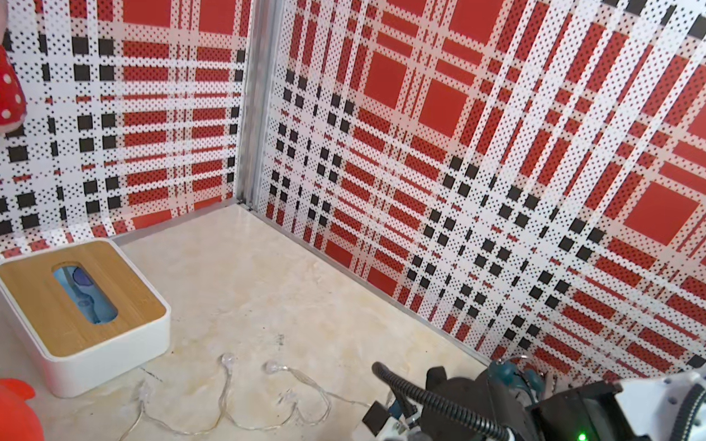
[request] Please report the distance between the lens and the tissue box at 82,315. I need it in cm. Digits only.
[reply] 47.5
[request] how far the spot at 686,430 from the tissue box at 82,315
I need it in cm. Digits only.
[reply] 59.7
[request] So is the spot at 686,430 further from the camera than 10 cm, would you say?
[reply] yes
[request] Farther one, the spot at 600,235 or the spot at 345,18?
[reply] spot at 345,18
[request] depth check: the spot at 587,250 vs the spot at 310,62, which is farther
[reply] spot at 310,62
